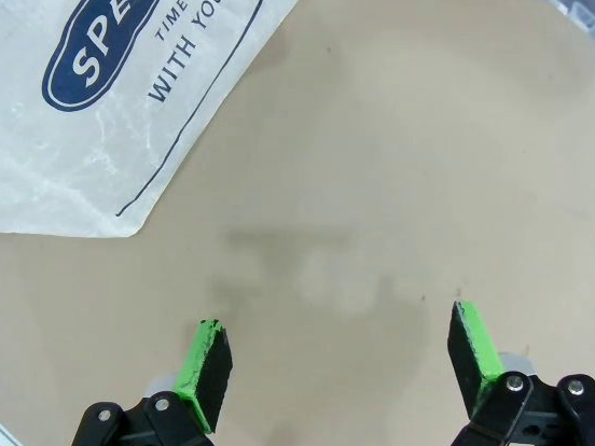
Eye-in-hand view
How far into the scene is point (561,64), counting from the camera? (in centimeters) around 31.0 cm
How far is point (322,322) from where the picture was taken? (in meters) around 0.245 m
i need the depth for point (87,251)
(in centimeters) around 23.5 cm
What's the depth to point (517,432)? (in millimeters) around 81 mm
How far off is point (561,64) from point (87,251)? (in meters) around 0.451 m
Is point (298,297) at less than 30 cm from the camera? yes
